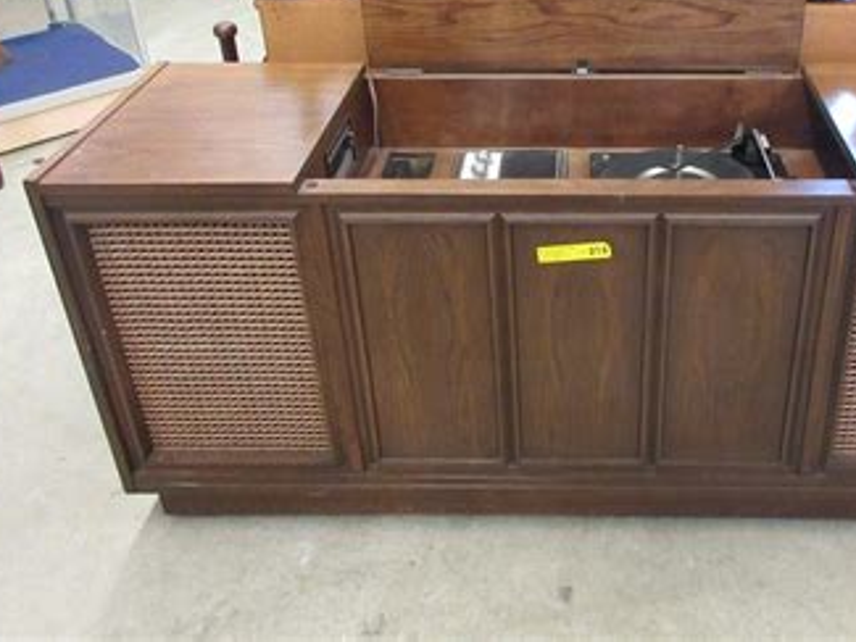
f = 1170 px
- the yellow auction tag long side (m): 0.1
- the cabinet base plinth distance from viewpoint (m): 1.7
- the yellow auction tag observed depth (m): 1.5
